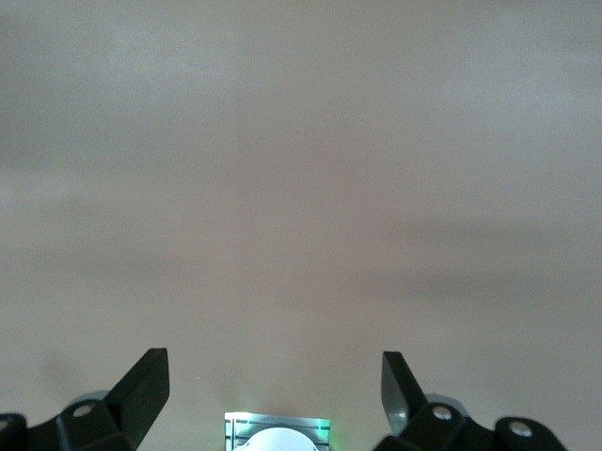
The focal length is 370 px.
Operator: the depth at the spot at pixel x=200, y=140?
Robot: Approximately 53.8 cm
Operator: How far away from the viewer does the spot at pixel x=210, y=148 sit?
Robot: Approximately 54.0 cm
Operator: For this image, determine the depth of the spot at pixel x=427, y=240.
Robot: Approximately 56.5 cm
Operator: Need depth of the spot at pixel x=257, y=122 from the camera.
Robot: Approximately 52.8 cm
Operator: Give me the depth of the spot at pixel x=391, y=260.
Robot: Approximately 57.5 cm
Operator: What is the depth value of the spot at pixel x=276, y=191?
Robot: Approximately 55.3 cm
